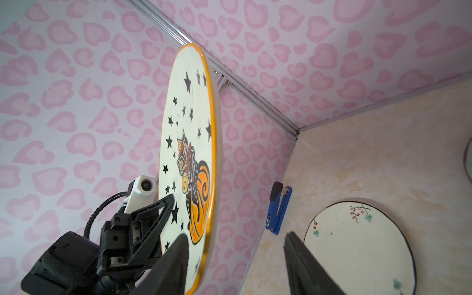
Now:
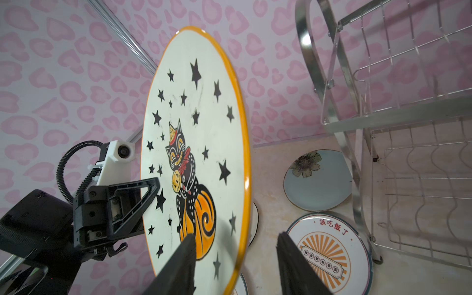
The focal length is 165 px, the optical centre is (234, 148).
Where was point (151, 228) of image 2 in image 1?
moved
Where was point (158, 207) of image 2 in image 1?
moved
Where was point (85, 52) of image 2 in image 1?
[122, 50]
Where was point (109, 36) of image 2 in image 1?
[142, 25]
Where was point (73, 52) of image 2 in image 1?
[111, 54]
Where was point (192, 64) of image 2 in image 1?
moved
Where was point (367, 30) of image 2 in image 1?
out of view
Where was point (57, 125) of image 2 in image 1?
[111, 136]
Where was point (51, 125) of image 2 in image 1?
[106, 137]
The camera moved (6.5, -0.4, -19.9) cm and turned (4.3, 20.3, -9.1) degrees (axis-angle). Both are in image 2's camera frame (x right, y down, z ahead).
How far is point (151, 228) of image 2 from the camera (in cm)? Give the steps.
In image 1: it moved, so can't triangulate
Estimated depth ≈ 20.7 cm
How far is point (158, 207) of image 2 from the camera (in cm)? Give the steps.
In image 1: it moved, so can't triangulate
Estimated depth ≈ 20.7 cm
